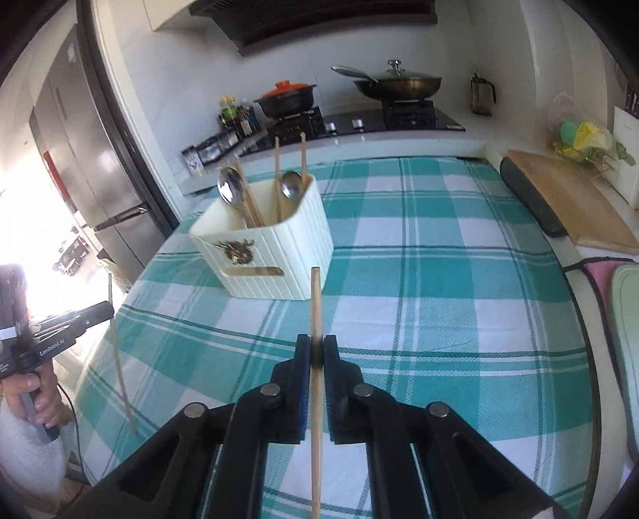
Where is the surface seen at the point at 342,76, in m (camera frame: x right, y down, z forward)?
(0.125, -0.907, 0.837)

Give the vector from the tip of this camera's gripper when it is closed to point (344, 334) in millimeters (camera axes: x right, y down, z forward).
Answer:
(34, 32, 152)

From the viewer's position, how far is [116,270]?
4.742ft

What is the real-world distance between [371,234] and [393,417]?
35.3 cm

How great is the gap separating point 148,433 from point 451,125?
3.276ft

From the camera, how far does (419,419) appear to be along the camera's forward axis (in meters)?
0.06

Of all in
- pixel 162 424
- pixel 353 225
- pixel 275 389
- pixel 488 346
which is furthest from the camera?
pixel 353 225

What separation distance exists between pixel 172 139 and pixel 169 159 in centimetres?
8.9

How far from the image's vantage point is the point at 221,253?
292mm

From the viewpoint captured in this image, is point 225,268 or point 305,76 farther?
point 305,76

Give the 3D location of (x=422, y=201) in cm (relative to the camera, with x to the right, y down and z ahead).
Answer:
(20.6, -14.3, 42.1)

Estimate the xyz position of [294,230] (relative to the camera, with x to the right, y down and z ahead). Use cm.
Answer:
(-2.1, -4.8, 25.6)

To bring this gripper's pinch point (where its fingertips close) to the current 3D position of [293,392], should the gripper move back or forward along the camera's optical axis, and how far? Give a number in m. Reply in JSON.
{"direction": "back", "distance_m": 0.052}

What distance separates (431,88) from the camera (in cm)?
55.0

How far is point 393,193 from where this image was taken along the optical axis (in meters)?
0.46

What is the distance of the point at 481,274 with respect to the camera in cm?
27.9

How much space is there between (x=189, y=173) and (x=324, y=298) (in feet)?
2.75

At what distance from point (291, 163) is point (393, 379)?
624 mm

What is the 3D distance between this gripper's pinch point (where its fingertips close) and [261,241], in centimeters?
16.2

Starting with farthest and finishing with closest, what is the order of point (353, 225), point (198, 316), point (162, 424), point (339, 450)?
point (353, 225) > point (198, 316) > point (162, 424) > point (339, 450)

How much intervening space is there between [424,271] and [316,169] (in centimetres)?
44.9

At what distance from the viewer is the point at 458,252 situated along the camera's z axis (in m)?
0.32

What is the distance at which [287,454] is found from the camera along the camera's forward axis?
197 mm

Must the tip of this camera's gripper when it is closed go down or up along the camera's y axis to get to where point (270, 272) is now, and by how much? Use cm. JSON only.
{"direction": "up", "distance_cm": 4.1}

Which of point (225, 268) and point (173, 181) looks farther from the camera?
point (173, 181)

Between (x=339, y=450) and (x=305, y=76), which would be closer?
(x=339, y=450)

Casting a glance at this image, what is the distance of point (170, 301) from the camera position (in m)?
0.41
